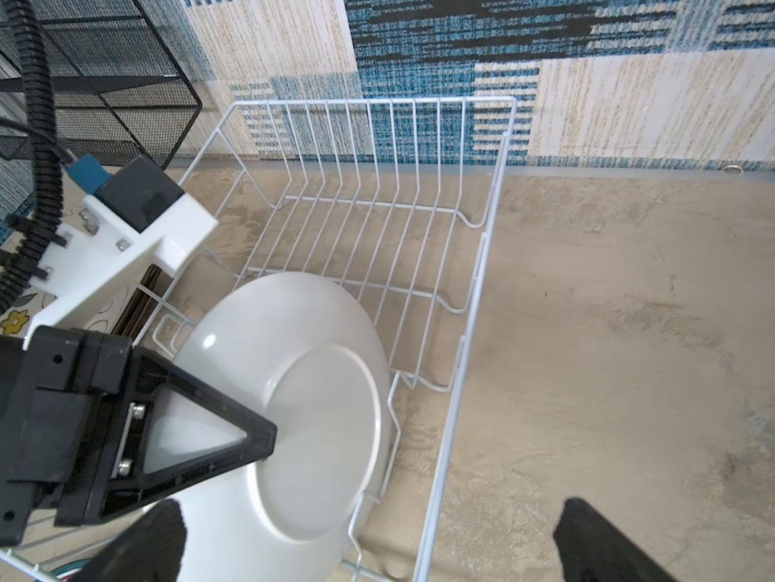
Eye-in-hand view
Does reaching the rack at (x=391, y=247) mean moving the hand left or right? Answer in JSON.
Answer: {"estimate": "right"}
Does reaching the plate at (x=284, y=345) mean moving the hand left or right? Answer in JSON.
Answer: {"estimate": "left"}
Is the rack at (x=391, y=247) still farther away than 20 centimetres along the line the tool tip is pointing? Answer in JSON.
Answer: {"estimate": true}
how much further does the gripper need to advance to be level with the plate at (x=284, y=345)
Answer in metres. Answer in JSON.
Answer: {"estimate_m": 0.127}
